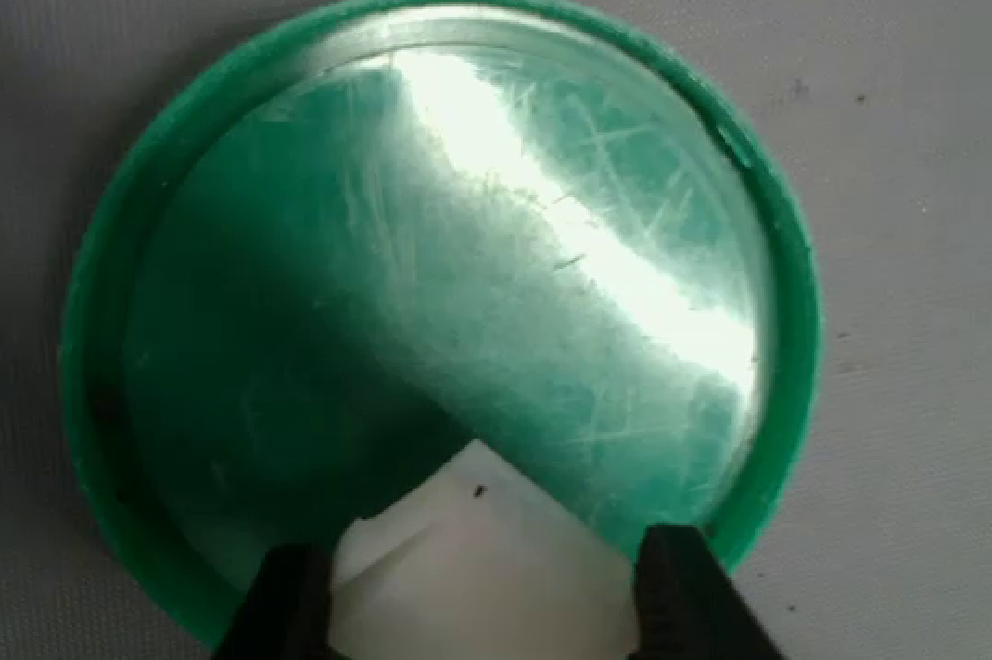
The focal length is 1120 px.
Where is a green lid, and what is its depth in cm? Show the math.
Location: (447, 241)
Edge pixels: (62, 352), (809, 243)
Size in the image = √((809 − 62)² + (352 − 243)²) = 755 px
Physical size ≈ 8.7 cm
Distance from the camera = focal length × physical size ÷ size in the image = 1120 × 8.7 ÷ 755 = 12.9 cm
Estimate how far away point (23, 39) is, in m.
0.12
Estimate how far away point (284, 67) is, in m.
0.12
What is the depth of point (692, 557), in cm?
11.7
